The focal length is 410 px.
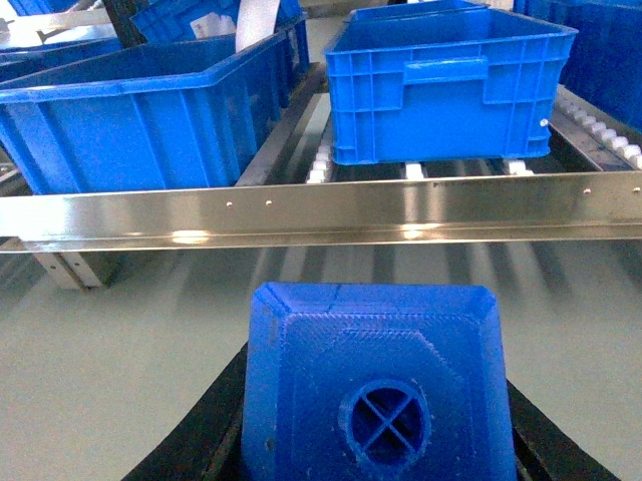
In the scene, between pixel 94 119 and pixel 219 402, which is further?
pixel 94 119

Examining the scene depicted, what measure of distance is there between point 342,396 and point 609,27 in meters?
0.905

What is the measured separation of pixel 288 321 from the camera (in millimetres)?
65

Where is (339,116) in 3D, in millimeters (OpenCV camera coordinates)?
(13, -195, 588)

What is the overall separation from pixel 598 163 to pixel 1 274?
1.410 m

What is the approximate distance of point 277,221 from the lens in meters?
0.597

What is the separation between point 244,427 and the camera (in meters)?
0.066

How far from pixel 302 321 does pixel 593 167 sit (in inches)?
22.99

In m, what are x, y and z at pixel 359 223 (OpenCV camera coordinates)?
(0.042, -0.038, 0.579)

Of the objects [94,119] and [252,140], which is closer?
[94,119]

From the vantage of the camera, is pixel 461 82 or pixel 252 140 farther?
pixel 252 140

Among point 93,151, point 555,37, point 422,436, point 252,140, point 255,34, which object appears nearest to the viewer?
point 422,436

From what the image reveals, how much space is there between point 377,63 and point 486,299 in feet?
1.751

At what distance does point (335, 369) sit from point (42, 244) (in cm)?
79.1

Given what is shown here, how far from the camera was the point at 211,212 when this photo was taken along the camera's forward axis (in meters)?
0.600

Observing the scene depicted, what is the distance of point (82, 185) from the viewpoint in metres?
0.604

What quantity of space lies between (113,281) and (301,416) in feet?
3.674

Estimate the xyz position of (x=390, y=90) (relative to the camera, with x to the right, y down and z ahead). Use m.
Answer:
(0.083, -0.220, 0.555)

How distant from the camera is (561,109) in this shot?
82.8 cm

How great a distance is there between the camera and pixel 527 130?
0.568 metres

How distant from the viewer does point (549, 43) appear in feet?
1.648

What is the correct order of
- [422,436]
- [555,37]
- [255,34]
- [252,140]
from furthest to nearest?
[255,34]
[252,140]
[555,37]
[422,436]

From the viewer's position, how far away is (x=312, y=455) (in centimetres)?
6.2
